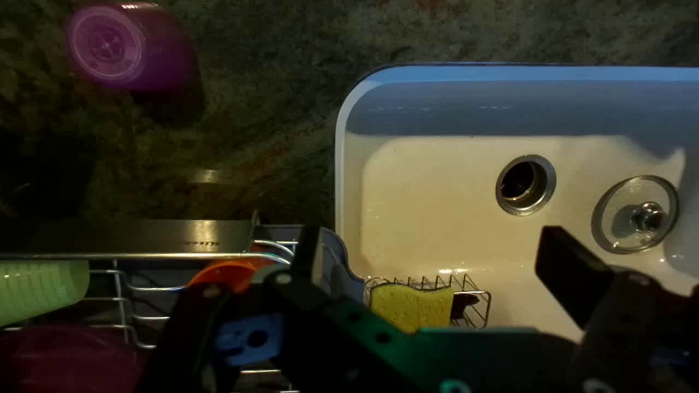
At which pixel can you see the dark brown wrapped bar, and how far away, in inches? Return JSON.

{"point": null, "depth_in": null}

Give the pixel coordinates of the yellow sponge. Return JSON.

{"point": [409, 305]}

What's the range from the camera to pixel (120, 168), in inches? Return JSON.

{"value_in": 15.5}

Locate the counter and estimate the distance from the camera (inches). Return JSON.

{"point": [262, 32], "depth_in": 14.5}

Camera-wise, pixel (21, 106) or pixel (266, 319), which is closer? Return JSON.

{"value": "pixel (266, 319)"}

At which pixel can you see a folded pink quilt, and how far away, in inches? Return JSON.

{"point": null, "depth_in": null}

